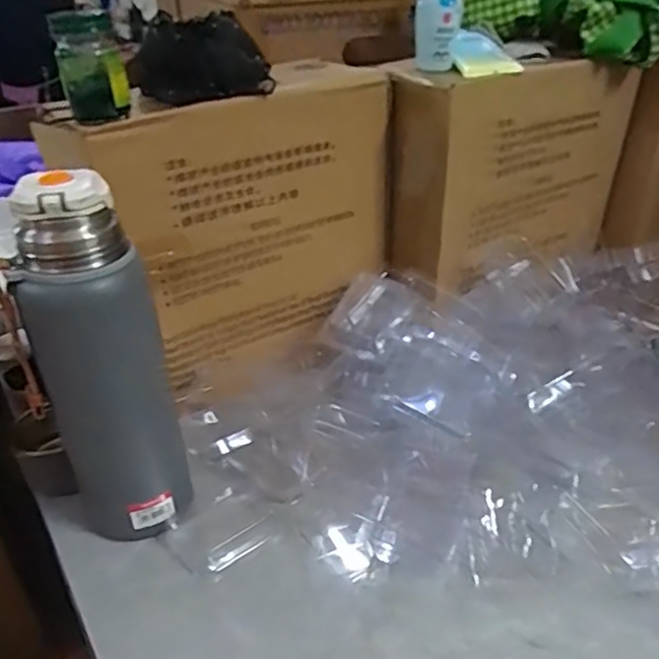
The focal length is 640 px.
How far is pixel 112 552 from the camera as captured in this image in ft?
1.537

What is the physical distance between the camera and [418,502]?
0.485 metres

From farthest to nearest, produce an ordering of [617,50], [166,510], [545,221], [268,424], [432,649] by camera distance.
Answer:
[545,221] > [617,50] > [268,424] > [166,510] > [432,649]

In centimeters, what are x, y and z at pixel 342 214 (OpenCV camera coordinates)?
(1.3, -10.9, 62.7)

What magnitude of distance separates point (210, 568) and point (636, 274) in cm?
53.9

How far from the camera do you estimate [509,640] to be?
1.311ft

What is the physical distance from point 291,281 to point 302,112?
15.3 cm

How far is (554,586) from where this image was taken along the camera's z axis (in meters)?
0.432

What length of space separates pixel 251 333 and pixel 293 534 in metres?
0.213

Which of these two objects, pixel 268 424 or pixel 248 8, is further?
pixel 248 8

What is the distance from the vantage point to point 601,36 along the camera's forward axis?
634mm

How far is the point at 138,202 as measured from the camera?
0.500m

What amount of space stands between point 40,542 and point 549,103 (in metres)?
0.674

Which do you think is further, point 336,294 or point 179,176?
point 336,294

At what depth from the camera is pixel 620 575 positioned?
1.429 feet

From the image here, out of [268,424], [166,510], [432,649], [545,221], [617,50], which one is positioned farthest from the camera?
[545,221]

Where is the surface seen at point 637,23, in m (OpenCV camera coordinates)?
(0.287, -0.283, 0.622)

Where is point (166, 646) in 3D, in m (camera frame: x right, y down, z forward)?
(-0.107, 0.206, 0.398)

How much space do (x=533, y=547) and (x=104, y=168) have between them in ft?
1.376

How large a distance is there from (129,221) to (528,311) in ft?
1.282

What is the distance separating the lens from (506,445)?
1.704ft

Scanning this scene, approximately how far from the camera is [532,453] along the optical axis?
515mm
